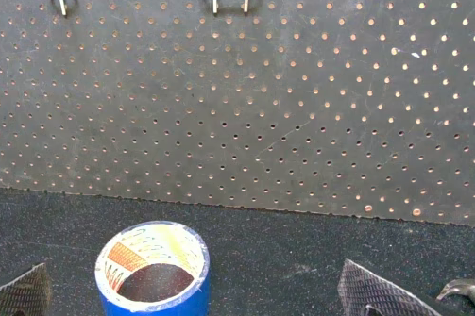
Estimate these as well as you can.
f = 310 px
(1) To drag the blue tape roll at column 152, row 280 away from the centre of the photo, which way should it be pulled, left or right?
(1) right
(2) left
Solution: 2
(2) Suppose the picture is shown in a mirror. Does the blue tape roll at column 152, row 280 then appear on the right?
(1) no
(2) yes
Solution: 2
